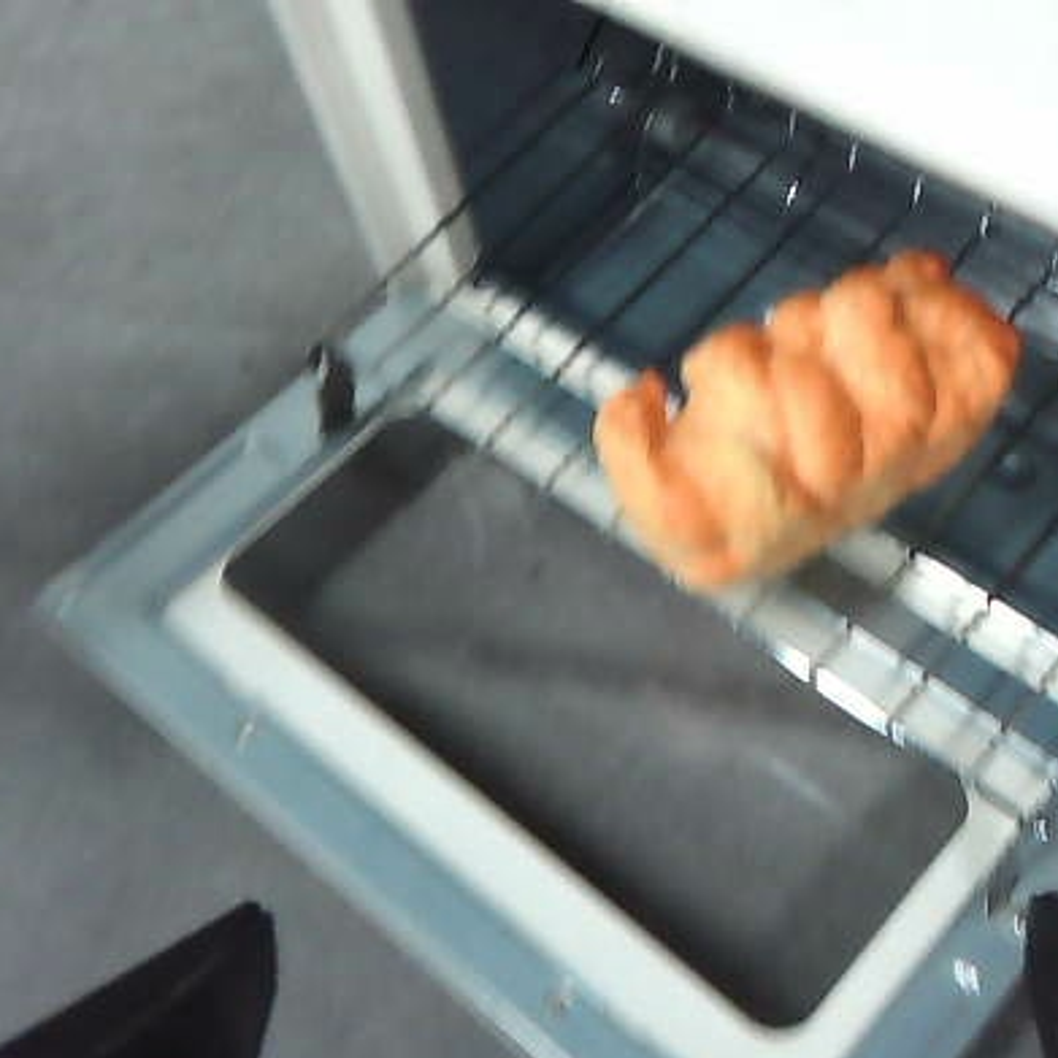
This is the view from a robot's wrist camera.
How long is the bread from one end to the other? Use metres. 0.100 m
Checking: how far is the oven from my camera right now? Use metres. 0.368 m
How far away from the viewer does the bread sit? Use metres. 0.285 m
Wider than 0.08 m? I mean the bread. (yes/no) no
